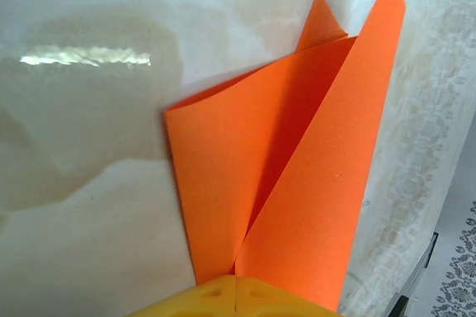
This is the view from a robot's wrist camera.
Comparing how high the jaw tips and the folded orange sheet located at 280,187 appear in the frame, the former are lower.
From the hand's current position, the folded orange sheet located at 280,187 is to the right.
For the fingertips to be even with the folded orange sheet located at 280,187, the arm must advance 1.5 cm.
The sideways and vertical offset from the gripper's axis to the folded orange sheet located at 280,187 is 1.3 cm right and 2.6 cm up.
